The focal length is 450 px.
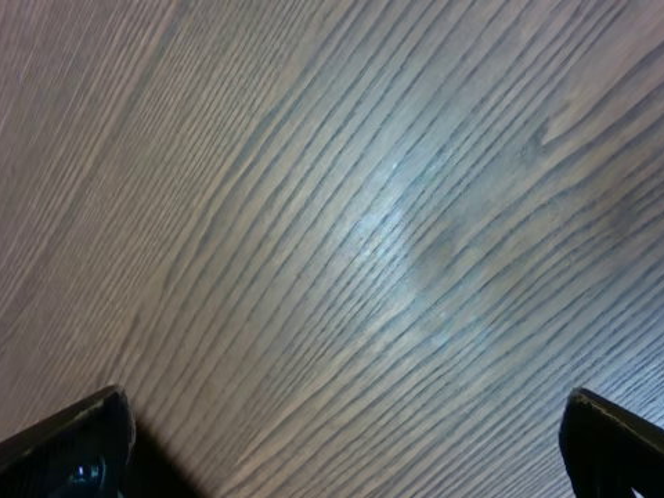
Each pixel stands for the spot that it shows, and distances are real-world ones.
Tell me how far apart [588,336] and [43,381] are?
38.5 centimetres

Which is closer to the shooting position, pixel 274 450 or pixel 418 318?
pixel 418 318

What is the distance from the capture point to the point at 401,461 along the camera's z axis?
0.838ft

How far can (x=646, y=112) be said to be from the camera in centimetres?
18.8

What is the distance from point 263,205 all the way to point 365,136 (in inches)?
2.83

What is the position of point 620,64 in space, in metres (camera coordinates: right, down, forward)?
(0.125, -0.080, 0.189)

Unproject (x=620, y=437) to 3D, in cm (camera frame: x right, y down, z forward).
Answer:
(4.9, 3.2, 7.4)

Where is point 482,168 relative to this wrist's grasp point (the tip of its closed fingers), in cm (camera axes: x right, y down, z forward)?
(7.1, -7.4, 12.1)

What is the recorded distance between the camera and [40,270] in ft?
1.108

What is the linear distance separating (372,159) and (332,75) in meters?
0.049

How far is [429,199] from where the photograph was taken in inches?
8.94

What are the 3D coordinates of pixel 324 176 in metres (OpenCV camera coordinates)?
(-0.004, -0.040, 0.245)

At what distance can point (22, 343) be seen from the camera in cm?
35.9

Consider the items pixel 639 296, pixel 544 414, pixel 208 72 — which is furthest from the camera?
pixel 208 72

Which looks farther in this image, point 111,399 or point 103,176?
point 103,176

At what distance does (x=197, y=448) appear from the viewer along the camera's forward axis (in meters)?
0.310

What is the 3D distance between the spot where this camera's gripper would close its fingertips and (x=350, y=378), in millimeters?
169

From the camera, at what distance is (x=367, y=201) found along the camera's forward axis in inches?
9.40

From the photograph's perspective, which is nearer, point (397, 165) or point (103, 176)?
point (397, 165)

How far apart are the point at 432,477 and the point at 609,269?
0.148 metres

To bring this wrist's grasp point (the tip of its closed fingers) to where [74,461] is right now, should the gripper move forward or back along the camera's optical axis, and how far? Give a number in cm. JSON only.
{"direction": "back", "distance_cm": 1.8}

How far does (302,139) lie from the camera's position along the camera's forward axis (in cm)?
24.7

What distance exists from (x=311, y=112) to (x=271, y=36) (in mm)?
47

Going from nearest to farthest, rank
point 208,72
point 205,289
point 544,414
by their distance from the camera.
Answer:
point 544,414, point 208,72, point 205,289

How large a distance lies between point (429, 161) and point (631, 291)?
4.38 inches

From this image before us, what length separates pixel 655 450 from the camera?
6.6 centimetres

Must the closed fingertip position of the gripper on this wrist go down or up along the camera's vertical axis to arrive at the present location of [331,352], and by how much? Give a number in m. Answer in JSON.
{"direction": "down", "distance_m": 0.025}
